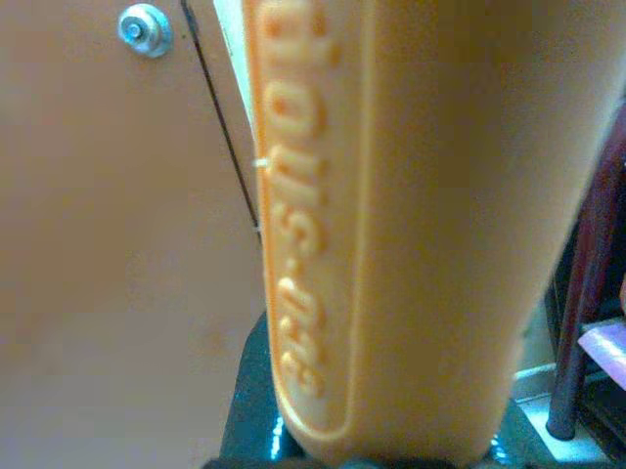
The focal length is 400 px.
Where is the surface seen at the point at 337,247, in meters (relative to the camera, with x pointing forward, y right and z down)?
(0.056, 0.003, 0.002)

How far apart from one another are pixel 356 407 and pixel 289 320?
18 mm

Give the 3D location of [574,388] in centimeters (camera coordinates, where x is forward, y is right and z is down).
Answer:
(74.3, 48.3, 29.1)

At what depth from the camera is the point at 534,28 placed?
0.128 feet

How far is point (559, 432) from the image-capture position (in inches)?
32.22

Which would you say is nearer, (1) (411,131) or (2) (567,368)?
(1) (411,131)

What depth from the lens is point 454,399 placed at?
0.203 feet

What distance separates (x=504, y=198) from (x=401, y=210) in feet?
0.041

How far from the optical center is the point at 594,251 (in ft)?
1.937

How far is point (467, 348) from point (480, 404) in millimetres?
12

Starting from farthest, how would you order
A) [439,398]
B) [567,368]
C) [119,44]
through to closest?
[567,368] > [119,44] > [439,398]

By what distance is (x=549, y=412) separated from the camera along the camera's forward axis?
840 mm

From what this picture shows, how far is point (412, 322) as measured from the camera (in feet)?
0.186

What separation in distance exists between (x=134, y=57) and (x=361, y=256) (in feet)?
1.754

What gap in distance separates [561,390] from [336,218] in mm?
908

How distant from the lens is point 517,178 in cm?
4.8

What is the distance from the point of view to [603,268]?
1.960 feet

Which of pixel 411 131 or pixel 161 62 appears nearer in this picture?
pixel 411 131

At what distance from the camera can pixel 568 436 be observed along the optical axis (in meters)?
0.815

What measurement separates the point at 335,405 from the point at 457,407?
19mm

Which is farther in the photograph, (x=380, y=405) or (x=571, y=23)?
(x=380, y=405)

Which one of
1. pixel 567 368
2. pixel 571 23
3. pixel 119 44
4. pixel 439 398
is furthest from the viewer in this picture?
pixel 567 368

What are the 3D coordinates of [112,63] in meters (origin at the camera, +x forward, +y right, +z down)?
(0.484, -0.250, -0.208)
